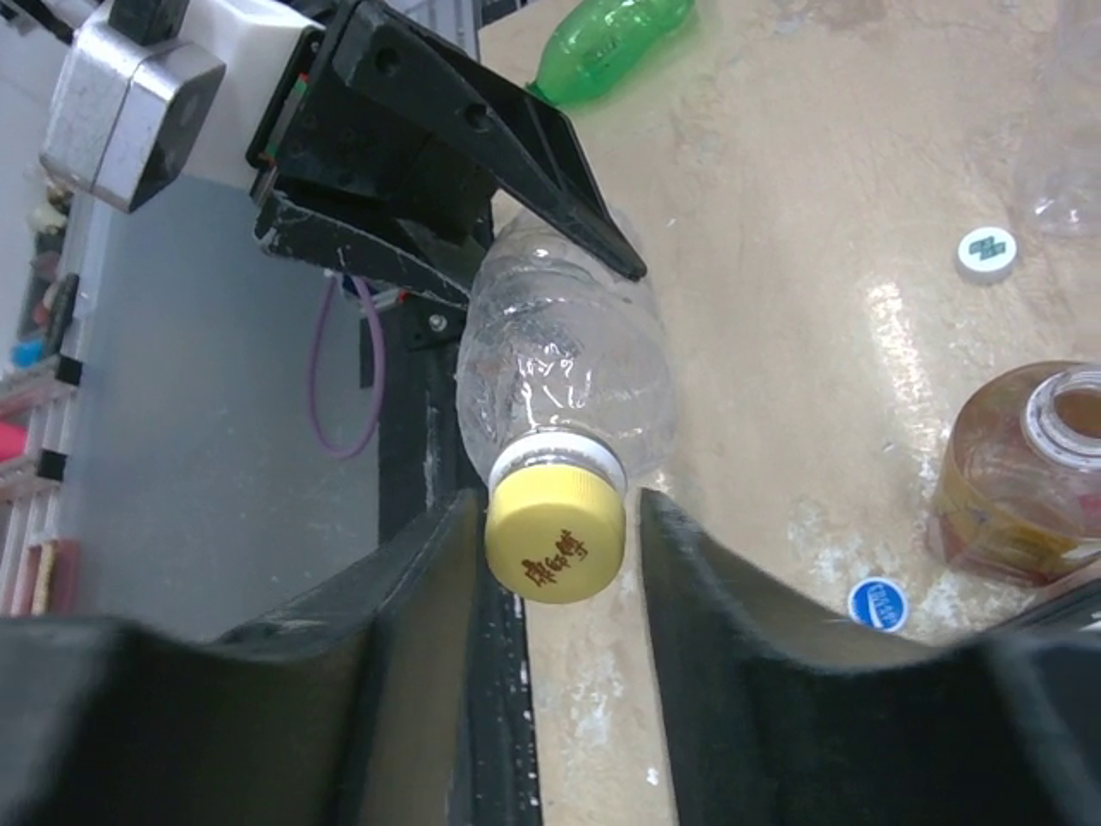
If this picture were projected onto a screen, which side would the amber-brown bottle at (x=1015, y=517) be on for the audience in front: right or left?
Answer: right
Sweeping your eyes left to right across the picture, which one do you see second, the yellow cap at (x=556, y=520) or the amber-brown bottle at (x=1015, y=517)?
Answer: the amber-brown bottle
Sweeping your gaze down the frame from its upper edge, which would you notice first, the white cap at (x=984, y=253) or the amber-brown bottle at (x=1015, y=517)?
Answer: the white cap
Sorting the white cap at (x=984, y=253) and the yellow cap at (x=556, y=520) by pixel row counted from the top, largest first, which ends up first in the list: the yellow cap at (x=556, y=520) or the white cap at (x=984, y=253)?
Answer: the yellow cap
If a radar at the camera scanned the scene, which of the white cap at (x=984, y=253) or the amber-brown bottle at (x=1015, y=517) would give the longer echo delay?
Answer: the white cap
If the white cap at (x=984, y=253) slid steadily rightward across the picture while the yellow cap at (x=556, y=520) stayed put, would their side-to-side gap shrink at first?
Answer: no
